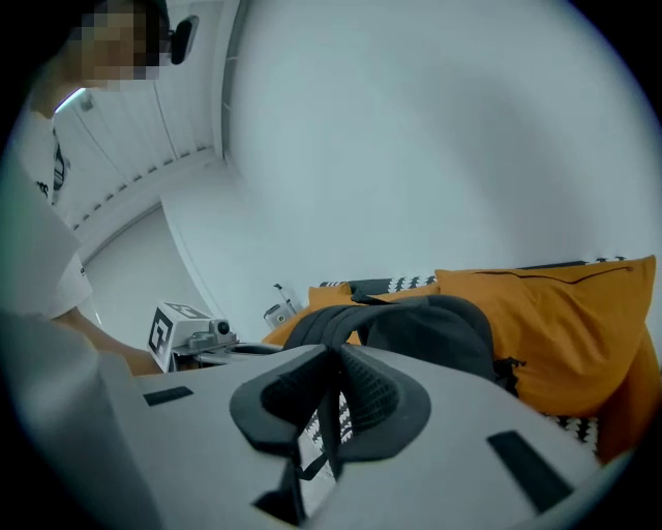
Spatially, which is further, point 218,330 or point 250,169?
point 250,169

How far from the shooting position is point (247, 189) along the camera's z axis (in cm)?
169.5

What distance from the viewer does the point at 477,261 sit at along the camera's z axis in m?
0.385

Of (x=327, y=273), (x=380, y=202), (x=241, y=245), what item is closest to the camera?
(x=380, y=202)

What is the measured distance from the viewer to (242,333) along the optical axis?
5.892ft

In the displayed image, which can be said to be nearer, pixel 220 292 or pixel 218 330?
pixel 218 330

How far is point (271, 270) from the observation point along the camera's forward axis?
6.588 ft

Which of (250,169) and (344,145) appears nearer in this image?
(344,145)

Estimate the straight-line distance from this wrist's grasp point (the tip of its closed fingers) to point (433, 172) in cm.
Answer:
52.2

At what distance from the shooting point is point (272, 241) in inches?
69.51

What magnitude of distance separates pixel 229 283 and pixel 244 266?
0.291 metres

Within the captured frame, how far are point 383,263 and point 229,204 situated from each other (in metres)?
2.155

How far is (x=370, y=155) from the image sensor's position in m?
0.491

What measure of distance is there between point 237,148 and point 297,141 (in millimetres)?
1393

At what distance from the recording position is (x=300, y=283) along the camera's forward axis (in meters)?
1.698

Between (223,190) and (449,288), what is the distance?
257.3 cm

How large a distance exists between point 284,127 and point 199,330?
107.1 centimetres

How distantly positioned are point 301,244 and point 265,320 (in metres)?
1.145

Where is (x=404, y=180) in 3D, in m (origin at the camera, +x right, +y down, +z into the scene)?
(0.241, -0.283, 0.452)

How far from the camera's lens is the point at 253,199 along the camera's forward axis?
5.420ft

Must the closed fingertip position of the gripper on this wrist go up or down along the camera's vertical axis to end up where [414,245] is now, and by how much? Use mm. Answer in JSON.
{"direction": "up", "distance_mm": 130}

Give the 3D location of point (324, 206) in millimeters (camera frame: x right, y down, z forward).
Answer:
(-41, -328, 825)

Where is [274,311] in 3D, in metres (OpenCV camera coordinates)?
(-0.697, 0.546, 1.806)

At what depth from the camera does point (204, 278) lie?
1.644 meters

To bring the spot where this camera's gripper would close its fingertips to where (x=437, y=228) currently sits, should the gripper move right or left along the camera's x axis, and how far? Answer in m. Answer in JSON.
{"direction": "right", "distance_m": 0.351}

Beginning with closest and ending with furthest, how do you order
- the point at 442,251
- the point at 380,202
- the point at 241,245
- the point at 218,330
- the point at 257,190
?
the point at 218,330
the point at 442,251
the point at 380,202
the point at 257,190
the point at 241,245

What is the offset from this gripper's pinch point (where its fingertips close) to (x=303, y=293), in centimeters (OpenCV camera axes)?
(-32.5, 26.6, 169.8)
